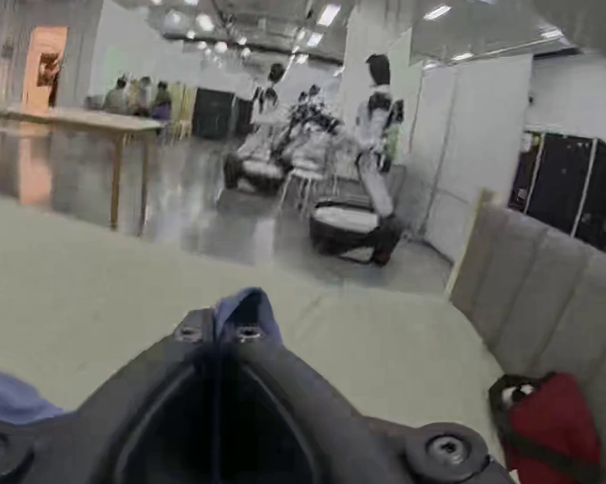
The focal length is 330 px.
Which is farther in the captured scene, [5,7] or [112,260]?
[5,7]

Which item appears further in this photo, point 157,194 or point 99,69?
point 99,69

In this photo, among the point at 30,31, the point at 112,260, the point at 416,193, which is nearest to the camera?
the point at 112,260

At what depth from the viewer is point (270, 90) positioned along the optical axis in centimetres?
337.7

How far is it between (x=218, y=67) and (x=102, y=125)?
21.758ft

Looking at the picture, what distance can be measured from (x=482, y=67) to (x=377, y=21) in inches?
136.58

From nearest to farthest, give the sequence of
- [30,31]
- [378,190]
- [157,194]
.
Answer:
[378,190]
[157,194]
[30,31]

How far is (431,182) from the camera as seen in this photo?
10.758 ft

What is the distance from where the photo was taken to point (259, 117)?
11.671 feet

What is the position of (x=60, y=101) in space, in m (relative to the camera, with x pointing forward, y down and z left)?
(5.294, -2.918, 5.201)

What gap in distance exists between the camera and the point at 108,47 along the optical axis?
5.371m

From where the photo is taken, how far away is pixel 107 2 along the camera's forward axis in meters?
4.758

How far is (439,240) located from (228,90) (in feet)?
20.700

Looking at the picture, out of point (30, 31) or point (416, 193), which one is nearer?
point (416, 193)

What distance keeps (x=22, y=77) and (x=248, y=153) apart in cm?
645.6

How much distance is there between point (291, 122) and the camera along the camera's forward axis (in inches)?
140.04

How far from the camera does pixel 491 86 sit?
235.0 centimetres

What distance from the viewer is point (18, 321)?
1.546 ft

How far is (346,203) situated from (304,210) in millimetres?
962

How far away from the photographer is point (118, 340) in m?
0.558

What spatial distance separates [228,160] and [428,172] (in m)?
2.249

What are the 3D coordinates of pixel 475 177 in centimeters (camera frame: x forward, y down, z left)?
(260.4, -47.0, -149.9)

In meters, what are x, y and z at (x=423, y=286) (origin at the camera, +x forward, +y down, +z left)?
(2.360, 0.346, -0.882)
